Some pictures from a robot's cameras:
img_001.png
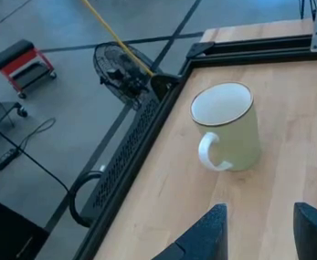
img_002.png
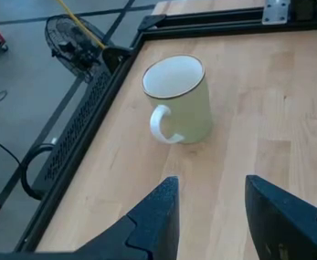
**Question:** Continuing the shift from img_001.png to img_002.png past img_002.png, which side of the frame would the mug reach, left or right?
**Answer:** Left

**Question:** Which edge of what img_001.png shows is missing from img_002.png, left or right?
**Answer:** Left

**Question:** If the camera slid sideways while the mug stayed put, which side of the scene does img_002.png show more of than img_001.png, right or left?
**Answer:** Right

